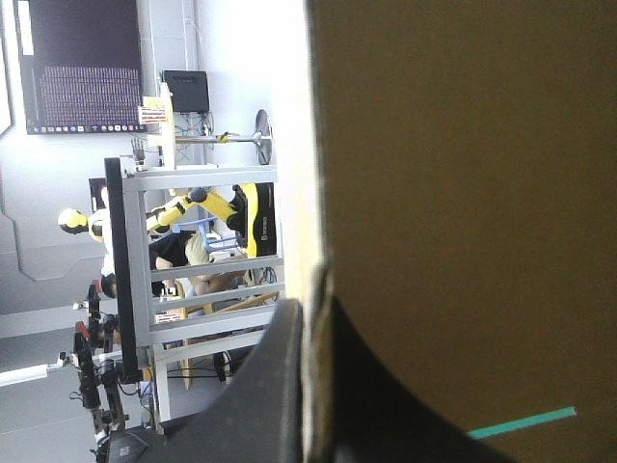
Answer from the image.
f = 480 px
Tell me how far into the scene point (89, 130) sits, measured from the camera. Use m. 3.14
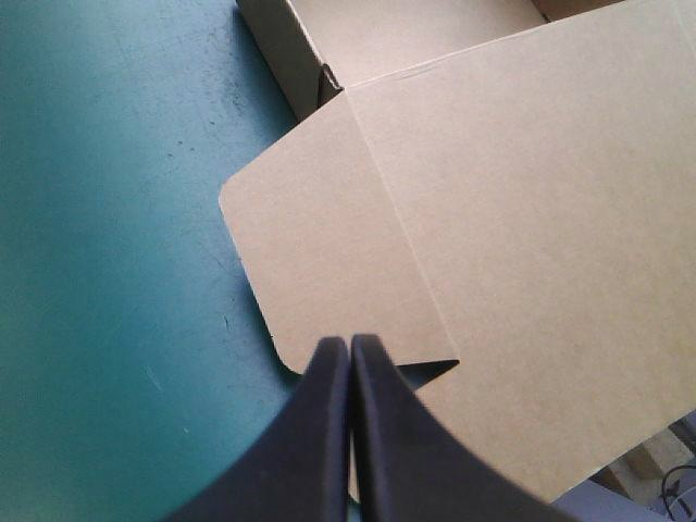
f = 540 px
Tell me how far into the scene point (109, 257) sits, measured from the camera. Use m. 0.37
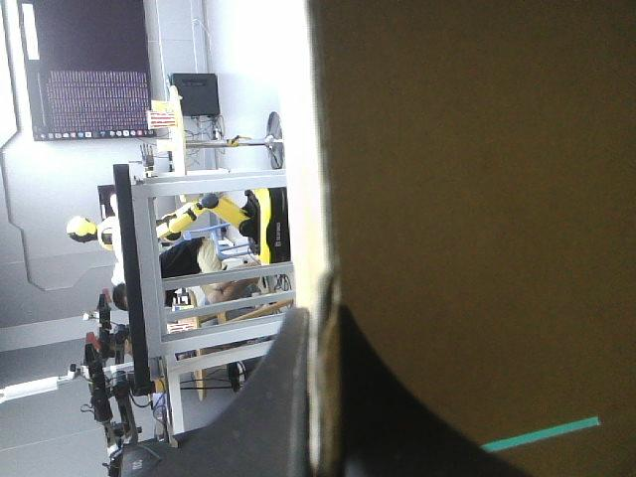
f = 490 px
Tell me how far into the scene point (123, 213) sits, measured from the camera. Use m. 1.12
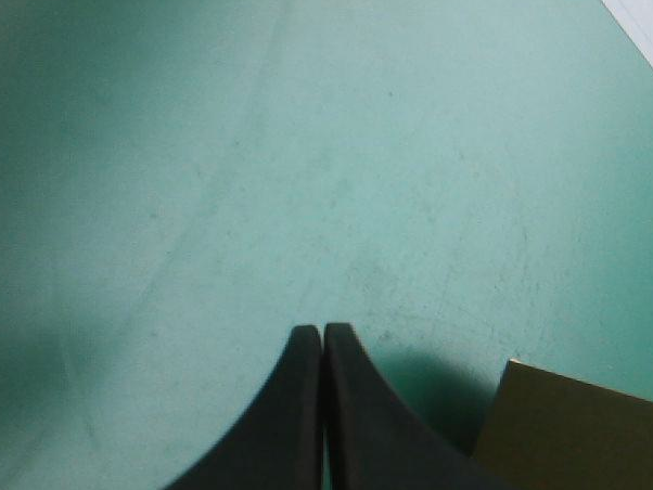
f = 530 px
Tell me how far into the scene point (446, 316) sits, measured from the camera. Use m. 0.35
